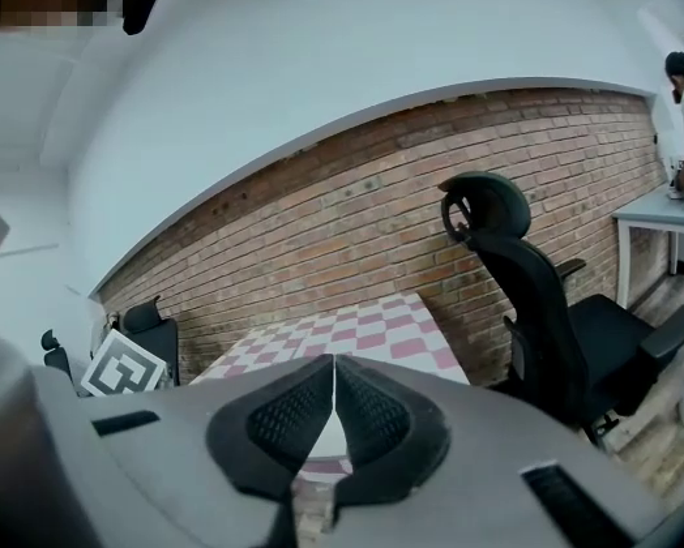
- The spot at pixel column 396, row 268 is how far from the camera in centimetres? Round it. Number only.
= 77
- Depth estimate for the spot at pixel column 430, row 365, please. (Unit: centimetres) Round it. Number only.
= 37
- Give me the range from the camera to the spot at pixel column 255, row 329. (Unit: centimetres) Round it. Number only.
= 92
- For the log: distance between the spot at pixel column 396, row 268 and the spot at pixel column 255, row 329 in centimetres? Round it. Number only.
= 72
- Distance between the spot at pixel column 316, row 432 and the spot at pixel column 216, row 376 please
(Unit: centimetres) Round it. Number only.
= 68
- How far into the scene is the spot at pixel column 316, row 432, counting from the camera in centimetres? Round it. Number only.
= 9
